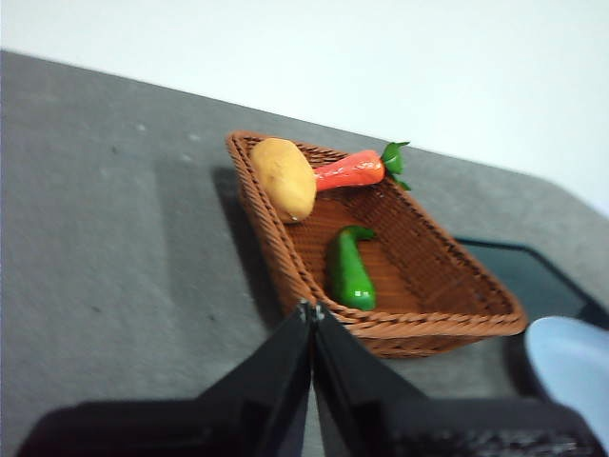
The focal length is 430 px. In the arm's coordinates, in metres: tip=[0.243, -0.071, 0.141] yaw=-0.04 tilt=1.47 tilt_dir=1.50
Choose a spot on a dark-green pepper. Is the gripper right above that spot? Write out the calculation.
Dark-green pepper: at (349, 268)
Spot straight below the gripper: below the picture
Offset right in the picture ≈ 0.061 m
Offset up in the picture ≈ 0.184 m
Picture right, in the arm's axes = (cos(yaw), sin(yaw)) = (cos(-0.04), sin(-0.04)) = (0.999, -0.040)
Picture up, in the arm's axes = (-sin(yaw), cos(yaw)) = (0.040, 0.999)
Move = offset right · picture right + offset up · picture up = 0.061 · (0.999, -0.040) + 0.184 · (0.040, 0.999) = (0.068, 0.181) m
Target = tip + move = (0.243, -0.071) + (0.068, 0.181) = (0.311, 0.110) m
Length of the move = √(0.068² + 0.181²) = 0.193 m
Lined up (within 0.02 m)? 0.193 ≥ 0.02, so no
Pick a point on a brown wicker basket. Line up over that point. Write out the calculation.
Brown wicker basket: at (286, 249)
Spot straight below the gripper: below the picture
Offset right in the picture ≈ 0.005 m
Offset up in the picture ≈ 0.148 m
Picture right, in the arm's axes = (cos(yaw), sin(yaw)) = (cos(-0.04), sin(-0.04)) = (0.999, -0.040)
Picture up, in the arm's axes = (-sin(yaw), cos(yaw)) = (0.040, 0.999)
Move = offset right · picture right + offset up · picture up = 0.005 · (0.999, -0.040) + 0.148 · (0.040, 0.999) = (0.011, 0.148) m
Target = tip + move = (0.243, -0.071) + (0.011, 0.148) = (0.254, 0.077) m
Length of the move = √(0.011² + 0.148²) = 0.148 m
Lined up to begin with (within 0.02 m)? 0.148 ≥ 0.02, so no
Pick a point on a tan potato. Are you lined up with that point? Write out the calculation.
Tan potato: at (284, 177)
Spot straight below the gripper: below the picture
Offset right in the picture ≈ -0.007 m
Offset up in the picture ≈ 0.264 m
Picture right, in the arm's axes = (cos(yaw), sin(yaw)) = (cos(-0.04), sin(-0.04)) = (0.999, -0.040)
Picture up, in the arm's axes = (-sin(yaw), cos(yaw)) = (0.040, 0.999)
Move = offset right · picture right + offset up · picture up = -0.007 · (0.999, -0.040) + 0.264 · (0.040, 0.999) = (0.004, 0.264) m
Target = tip + move = (0.243, -0.071) + (0.004, 0.264) = (0.247, 0.193) m
Length of the move = √(0.004² + 0.264²) = 0.264 m
Lined up (within 0.02 m)? 0.264 ≥ 0.02, so no
